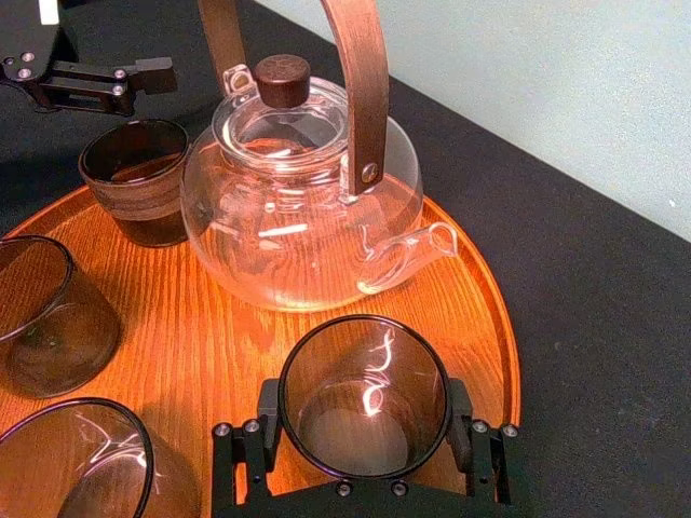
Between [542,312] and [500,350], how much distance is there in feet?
0.142

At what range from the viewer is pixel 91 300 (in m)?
0.221

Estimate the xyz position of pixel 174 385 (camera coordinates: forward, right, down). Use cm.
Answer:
(23.0, -9.4, 6.5)

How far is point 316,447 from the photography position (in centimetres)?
19.1

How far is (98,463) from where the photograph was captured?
20.3cm

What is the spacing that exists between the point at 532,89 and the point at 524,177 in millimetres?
69

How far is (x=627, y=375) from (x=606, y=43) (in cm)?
20.9

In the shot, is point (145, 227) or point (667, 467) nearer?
point (667, 467)

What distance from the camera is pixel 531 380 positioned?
22.9cm

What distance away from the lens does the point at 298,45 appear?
0.500 metres

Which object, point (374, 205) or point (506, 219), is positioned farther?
point (506, 219)

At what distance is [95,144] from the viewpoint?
27.6 cm

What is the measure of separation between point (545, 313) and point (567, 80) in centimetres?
17.6

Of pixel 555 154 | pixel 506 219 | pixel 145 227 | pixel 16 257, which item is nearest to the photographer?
pixel 16 257

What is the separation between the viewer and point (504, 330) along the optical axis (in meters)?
0.235

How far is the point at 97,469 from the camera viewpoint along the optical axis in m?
0.202

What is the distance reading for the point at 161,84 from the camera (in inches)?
9.33

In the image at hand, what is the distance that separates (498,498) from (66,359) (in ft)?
0.686

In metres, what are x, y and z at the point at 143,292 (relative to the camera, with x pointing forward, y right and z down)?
(0.270, -0.131, 0.017)

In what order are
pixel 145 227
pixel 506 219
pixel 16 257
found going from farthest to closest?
pixel 506 219
pixel 145 227
pixel 16 257

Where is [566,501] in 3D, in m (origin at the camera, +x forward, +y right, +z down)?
(0.191, 0.099, 0.107)

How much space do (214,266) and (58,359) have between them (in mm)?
89

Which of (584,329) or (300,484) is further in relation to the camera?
(584,329)
